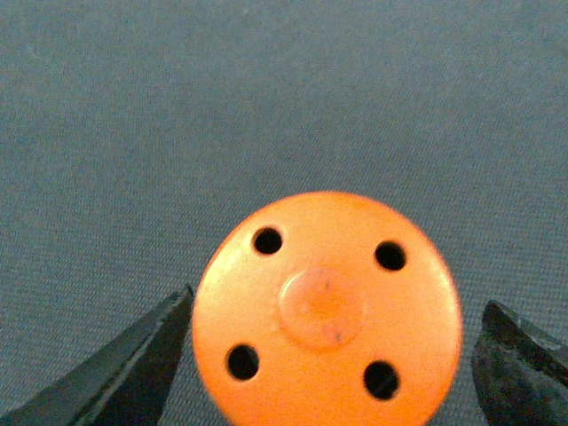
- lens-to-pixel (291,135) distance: 168 mm
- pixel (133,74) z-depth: 190 mm
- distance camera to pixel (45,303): 140 mm
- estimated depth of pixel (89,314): 137 mm
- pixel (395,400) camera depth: 66 mm
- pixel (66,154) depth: 172 mm
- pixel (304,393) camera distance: 66 mm
